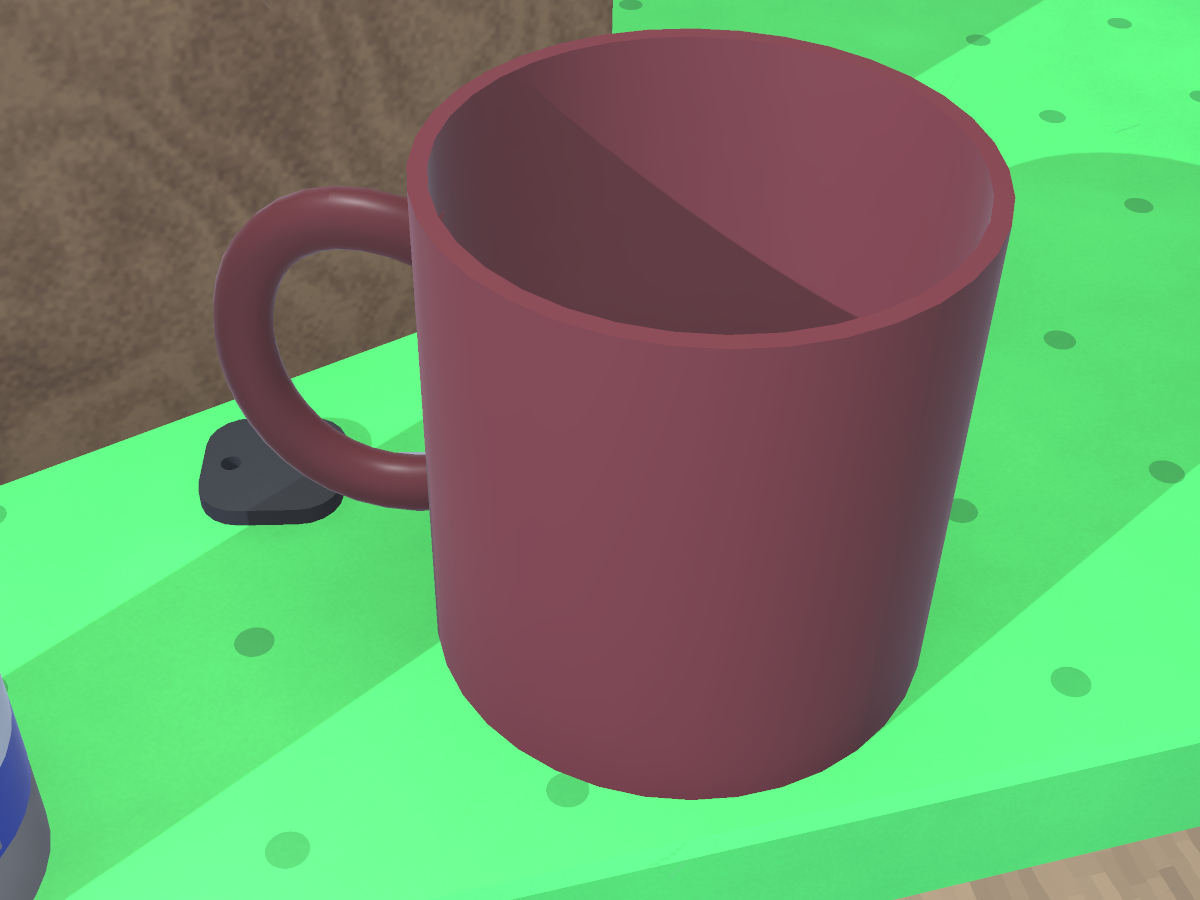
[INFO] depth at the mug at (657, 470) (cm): 22
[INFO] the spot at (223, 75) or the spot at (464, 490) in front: spot at (464, 490)
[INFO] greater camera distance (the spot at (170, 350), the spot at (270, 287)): spot at (170, 350)
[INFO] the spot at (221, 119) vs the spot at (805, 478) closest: spot at (805, 478)
